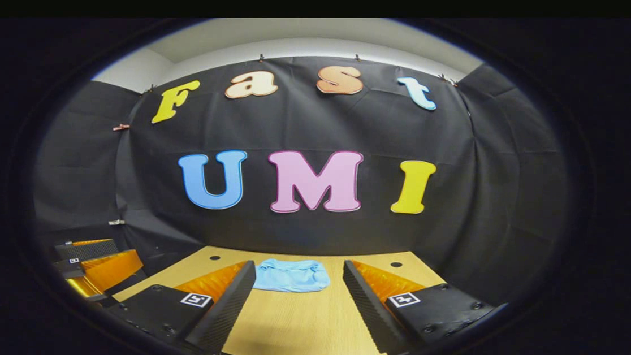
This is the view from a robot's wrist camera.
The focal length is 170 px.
Q: The table located at (383, 261) is how far from the camera (meters)? Not visible? Then just say 'n/a'.
A: ~0.73 m.
Q: What distance separates the point at (263, 170) from the camera (meters)?
A: ~0.68 m.
